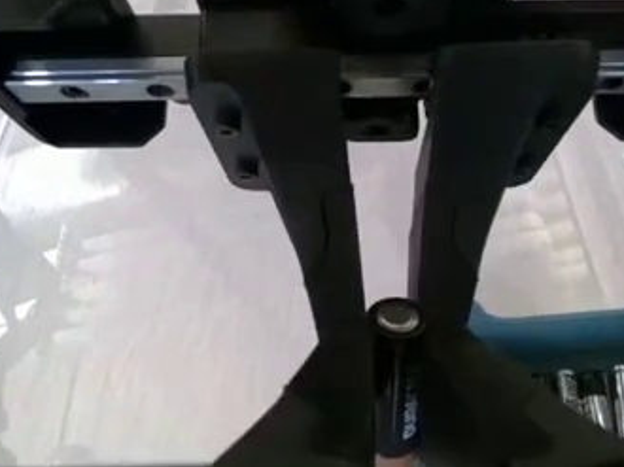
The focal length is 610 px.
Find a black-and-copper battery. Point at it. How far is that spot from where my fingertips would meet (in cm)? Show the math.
Where the fingertips would meet: pixel (389, 348), depth ≈ 10.9 cm
Black-and-copper battery: pixel (396, 316), depth ≈ 10.1 cm
Forward = object depth − fingertip depth = 10.1 − 10.9 = -0.8 cm
Right of the fingertips ≈ 0.0 cm
Down from the fingertips ≈ -0.7 cm
Straight-line distance = √(forward² + right² + down²) = √((-0.8)² + 0.0² + (-0.7)²) = 1.1 cm
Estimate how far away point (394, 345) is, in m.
0.096
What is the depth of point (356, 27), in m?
0.119
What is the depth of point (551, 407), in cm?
6.9
